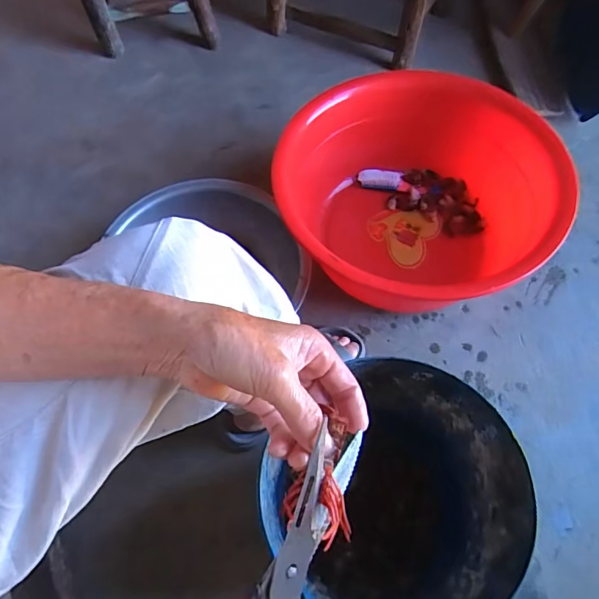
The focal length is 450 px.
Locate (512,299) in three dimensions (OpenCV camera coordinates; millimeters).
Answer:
(375, 2, 804)

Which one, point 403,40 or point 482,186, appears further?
point 403,40

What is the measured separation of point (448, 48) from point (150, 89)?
726mm

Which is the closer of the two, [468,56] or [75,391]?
[75,391]

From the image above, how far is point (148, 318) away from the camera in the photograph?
10.31 inches

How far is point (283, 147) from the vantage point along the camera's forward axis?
2.524 ft

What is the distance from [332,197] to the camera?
2.860ft

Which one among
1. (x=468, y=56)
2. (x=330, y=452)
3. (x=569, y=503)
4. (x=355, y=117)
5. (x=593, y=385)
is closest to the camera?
(x=330, y=452)

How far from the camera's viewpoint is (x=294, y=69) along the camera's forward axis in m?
1.093

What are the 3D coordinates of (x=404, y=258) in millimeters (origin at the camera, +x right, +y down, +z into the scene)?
(195, -76, 847)

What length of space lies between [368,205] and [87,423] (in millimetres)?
707

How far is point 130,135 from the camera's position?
100.5 cm

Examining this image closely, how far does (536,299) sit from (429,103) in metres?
0.403

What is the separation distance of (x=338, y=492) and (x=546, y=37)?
122.3 centimetres

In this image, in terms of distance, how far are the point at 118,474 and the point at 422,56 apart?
3.760 ft

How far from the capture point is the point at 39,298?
26.3 centimetres

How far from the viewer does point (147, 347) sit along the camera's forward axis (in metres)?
0.264

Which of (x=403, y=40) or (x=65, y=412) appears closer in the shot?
(x=65, y=412)

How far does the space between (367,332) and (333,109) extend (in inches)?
15.73

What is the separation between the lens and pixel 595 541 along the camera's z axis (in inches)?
24.51

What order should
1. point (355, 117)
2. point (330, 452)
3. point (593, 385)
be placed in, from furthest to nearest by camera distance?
point (355, 117) → point (593, 385) → point (330, 452)

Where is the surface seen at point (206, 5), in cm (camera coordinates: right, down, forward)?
(-20.5, -64.7, 102.4)

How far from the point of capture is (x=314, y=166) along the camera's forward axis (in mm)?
829
